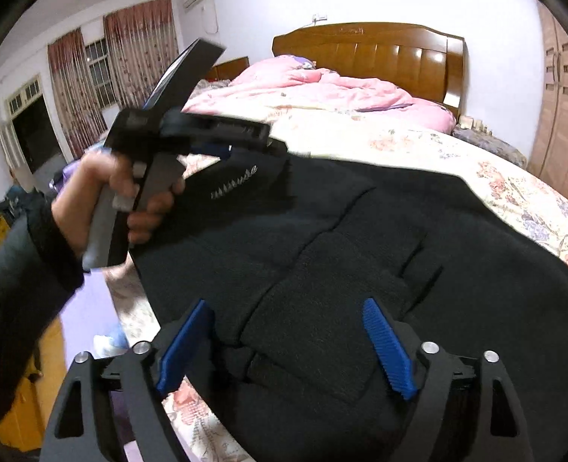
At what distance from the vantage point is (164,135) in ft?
0.486

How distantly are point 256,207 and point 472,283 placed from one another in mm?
188

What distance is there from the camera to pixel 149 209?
0.587 ft

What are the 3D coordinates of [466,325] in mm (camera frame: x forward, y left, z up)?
(108, -120, -60)

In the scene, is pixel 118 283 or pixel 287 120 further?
pixel 287 120

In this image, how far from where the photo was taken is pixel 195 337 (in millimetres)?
89

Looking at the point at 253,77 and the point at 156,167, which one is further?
the point at 253,77

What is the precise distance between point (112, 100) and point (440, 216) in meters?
4.479

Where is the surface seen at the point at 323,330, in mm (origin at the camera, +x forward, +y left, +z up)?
(105, -19, -48)

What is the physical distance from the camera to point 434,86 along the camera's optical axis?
108.6 centimetres

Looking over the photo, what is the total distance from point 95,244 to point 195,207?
0.109 metres

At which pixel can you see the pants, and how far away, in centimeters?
(343, 292), 12.1 centimeters

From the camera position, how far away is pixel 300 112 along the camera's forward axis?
566mm

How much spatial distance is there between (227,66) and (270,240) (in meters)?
3.509

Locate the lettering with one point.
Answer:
(233, 185)

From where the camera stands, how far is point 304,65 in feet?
4.996

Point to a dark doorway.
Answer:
(34, 130)

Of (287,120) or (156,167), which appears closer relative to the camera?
(156,167)

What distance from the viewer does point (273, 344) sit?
104 millimetres

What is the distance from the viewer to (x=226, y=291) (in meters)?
0.132
